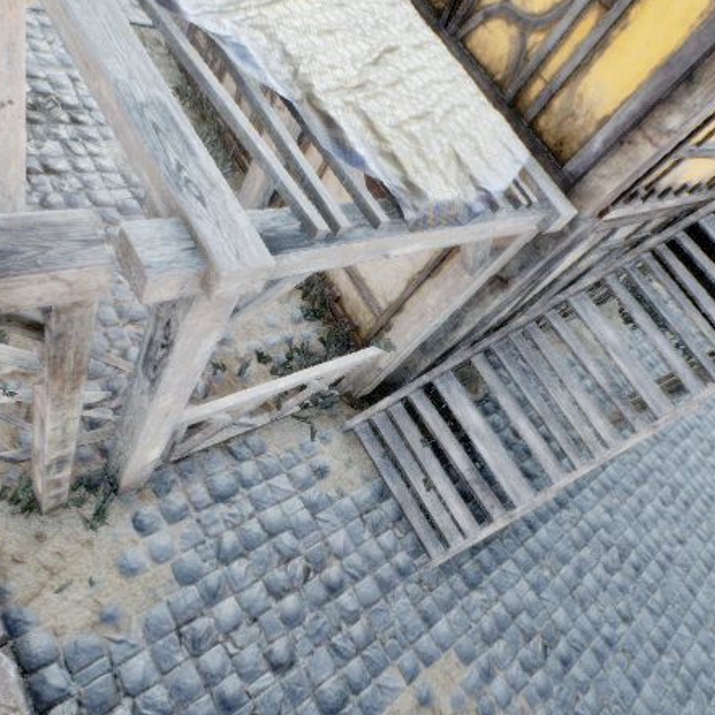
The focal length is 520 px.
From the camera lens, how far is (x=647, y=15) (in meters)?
3.50

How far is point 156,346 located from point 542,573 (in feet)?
17.2

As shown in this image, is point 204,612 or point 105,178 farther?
point 105,178

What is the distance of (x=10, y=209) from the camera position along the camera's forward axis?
467 centimetres

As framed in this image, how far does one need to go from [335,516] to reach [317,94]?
12.2 feet

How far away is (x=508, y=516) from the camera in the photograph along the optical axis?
5313mm

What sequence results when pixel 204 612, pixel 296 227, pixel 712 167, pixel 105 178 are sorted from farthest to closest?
pixel 105 178 > pixel 712 167 > pixel 204 612 > pixel 296 227

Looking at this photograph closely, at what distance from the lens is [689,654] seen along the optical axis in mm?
6405

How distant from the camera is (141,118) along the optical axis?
7.34ft

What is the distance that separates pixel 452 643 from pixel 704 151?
190 inches

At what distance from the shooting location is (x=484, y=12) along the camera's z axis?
426 cm

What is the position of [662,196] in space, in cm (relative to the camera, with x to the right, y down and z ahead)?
(275, -144, 483)

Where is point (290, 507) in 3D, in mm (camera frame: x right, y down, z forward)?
(-648, 1447, 4890)

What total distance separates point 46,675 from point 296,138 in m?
5.50

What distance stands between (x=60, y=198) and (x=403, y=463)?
461 cm

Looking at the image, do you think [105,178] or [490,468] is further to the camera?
[105,178]

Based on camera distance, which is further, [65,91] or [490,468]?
[65,91]

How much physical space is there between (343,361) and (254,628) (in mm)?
2446

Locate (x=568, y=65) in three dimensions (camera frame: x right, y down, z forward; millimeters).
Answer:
(1513, -2087, 3873)

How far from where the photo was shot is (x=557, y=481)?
5448mm

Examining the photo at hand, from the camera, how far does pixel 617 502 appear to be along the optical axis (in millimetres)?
7284

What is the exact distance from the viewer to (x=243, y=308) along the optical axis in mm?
2690

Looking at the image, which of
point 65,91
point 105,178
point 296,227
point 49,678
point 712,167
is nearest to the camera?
point 296,227
